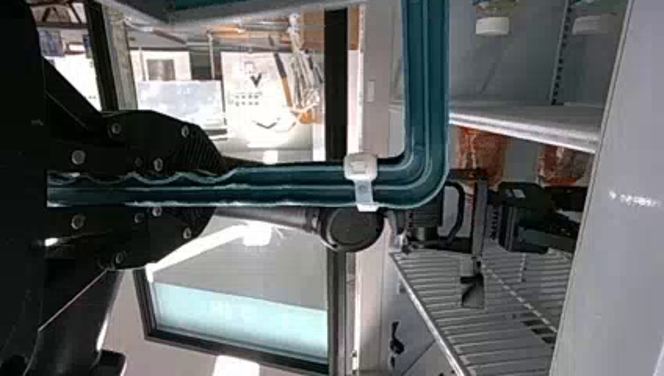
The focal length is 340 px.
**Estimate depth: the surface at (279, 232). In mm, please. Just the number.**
702

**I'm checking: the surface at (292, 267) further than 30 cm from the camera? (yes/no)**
Yes

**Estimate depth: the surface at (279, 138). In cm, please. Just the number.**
67.6

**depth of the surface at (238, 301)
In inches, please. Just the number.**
30.0

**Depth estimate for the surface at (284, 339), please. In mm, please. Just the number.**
758

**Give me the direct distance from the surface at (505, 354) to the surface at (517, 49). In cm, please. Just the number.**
48.6

